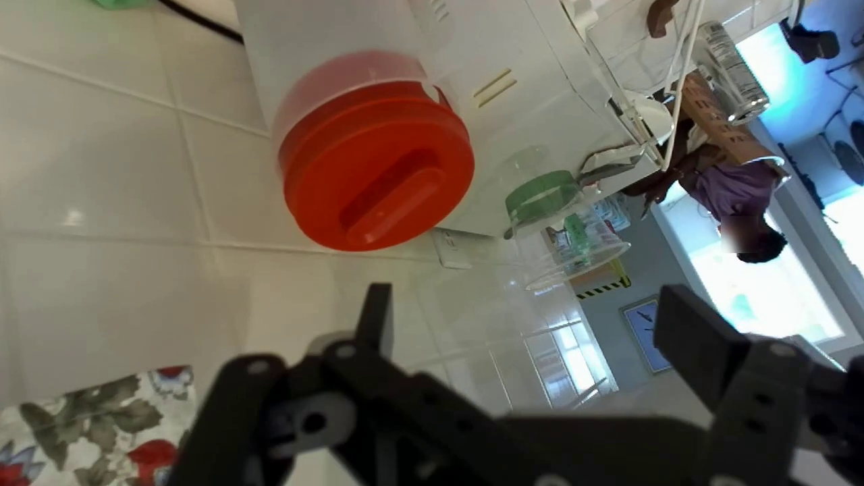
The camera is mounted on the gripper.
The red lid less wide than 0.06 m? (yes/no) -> No
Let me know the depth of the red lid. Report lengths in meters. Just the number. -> 0.269
